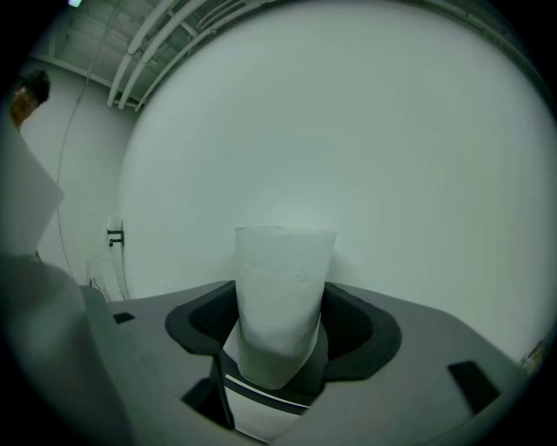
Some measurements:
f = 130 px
Query: Estimate the distance between the camera and pixel (300,107).
(a) 16 cm
(b) 31 cm
Result: (a)
Query: What's the as-the-crow-flies distance from pixel (276,187) to pixel (303,103)?
(a) 4 cm
(b) 27 cm
(c) 7 cm
(d) 14 cm
Result: (d)
Query: does pixel (300,186) exceed 8 cm in distance from the camera
(a) No
(b) Yes
Result: (b)
Query: So how much further back is pixel (220,108) than pixel (368,245), then?
(a) 20 cm
(b) 9 cm
(c) 5 cm
(d) 2 cm
Result: (b)
Query: How far away does pixel (177,190) sit from the point where this was shot?
(a) 44 cm
(b) 24 cm
Result: (b)
Query: Range to pixel (276,187)?
(a) 5 cm
(b) 9 cm
(c) 29 cm
(d) 16 cm
Result: (d)
Query: Can you tell how far pixel (303,103) is from the camera?
(a) 22 cm
(b) 16 cm
Result: (b)
